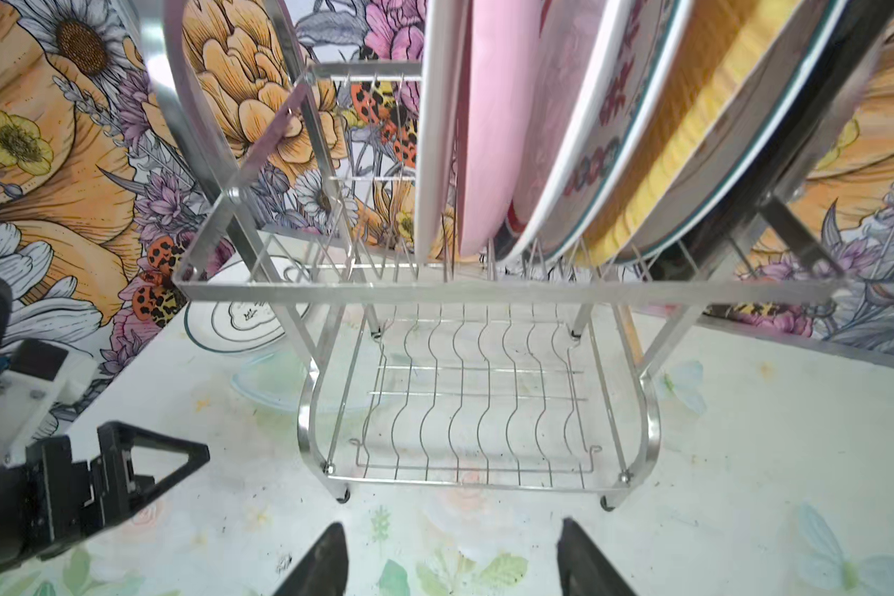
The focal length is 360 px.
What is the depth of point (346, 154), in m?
0.58
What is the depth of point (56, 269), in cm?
45.9
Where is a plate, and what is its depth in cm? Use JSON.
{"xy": [505, 23], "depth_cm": 11.9}
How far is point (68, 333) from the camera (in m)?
0.48
